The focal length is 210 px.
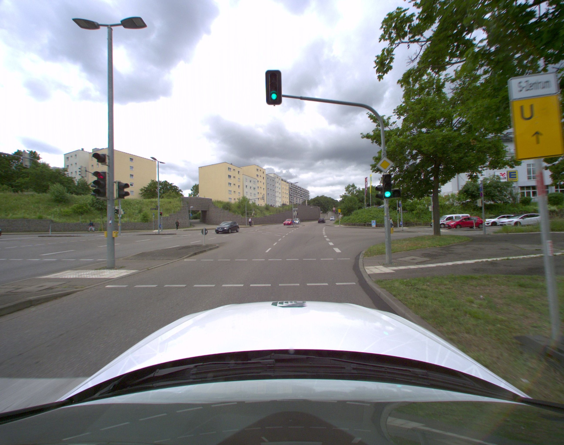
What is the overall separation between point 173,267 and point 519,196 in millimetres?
48009

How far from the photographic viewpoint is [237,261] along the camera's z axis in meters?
8.30

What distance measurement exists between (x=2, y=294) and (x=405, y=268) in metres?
9.59

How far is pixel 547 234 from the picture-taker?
11869mm

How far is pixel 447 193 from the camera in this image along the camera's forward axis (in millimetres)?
40233

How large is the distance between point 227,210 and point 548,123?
47.3m

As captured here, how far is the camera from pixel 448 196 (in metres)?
35.4

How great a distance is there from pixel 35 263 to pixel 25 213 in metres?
38.1

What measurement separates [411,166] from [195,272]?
1452 centimetres

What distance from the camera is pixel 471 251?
8.00 meters

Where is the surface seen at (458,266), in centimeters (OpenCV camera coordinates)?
(504, 130, 618)

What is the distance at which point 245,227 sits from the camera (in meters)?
39.4

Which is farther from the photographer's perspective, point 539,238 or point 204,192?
point 204,192

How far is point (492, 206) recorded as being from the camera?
34.4 m

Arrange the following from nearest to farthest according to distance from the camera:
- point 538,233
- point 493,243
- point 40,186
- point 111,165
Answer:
1. point 111,165
2. point 493,243
3. point 538,233
4. point 40,186

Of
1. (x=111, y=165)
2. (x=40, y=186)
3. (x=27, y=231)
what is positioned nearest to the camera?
(x=111, y=165)

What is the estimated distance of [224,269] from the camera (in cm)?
687

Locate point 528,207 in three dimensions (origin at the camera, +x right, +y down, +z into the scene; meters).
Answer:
(37.22, -2.13, 32.36)

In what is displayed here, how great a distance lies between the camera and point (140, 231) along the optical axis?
99.2 ft

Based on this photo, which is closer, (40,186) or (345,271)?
(345,271)

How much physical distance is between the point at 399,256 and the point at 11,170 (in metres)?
77.1

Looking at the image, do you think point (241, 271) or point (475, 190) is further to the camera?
point (475, 190)

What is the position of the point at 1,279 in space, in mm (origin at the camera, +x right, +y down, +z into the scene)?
(-7677, 1564, 5690)
